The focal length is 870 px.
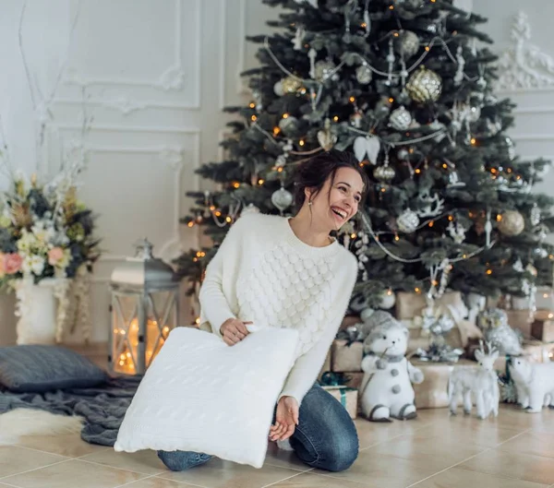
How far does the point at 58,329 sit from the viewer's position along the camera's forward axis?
405 centimetres

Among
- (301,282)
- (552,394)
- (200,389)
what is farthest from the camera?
(552,394)

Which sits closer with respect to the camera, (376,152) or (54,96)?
(376,152)

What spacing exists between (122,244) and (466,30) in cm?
200

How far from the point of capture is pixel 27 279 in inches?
156

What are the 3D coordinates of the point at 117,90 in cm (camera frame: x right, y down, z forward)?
(-81, -78, 441)

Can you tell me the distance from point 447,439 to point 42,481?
4.25ft

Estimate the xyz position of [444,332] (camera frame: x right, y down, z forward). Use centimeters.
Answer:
(69, 36, 356)

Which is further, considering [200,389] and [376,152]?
[376,152]

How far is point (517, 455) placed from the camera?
2633mm

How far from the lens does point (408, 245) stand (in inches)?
137

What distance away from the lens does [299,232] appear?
8.50 ft

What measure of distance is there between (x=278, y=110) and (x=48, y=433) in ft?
5.52

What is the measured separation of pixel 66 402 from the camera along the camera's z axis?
10.2 feet

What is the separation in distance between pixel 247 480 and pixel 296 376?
300 millimetres

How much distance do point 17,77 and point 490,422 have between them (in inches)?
110

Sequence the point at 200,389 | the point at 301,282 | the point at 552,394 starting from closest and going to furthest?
the point at 200,389 → the point at 301,282 → the point at 552,394

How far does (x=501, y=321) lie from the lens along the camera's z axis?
3.62 meters

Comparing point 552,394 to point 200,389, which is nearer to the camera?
point 200,389

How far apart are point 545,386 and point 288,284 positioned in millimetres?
1326

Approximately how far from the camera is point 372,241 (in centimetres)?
355

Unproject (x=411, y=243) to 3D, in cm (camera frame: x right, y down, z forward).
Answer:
(57, 0, 366)

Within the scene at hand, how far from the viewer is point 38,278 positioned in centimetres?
402
